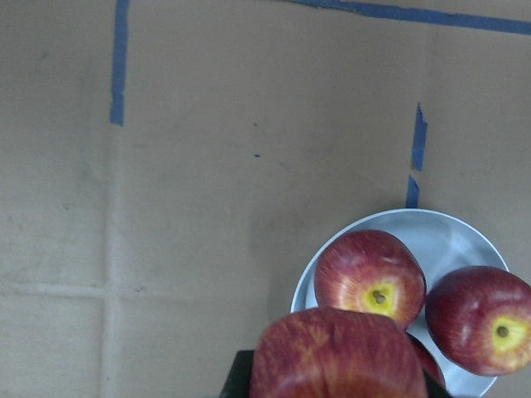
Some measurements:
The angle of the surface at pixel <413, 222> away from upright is 59°.
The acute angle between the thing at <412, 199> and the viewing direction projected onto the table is 1°.
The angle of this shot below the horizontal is 86°.
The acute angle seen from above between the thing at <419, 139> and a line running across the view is 87°.
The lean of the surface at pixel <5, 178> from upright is 90°.
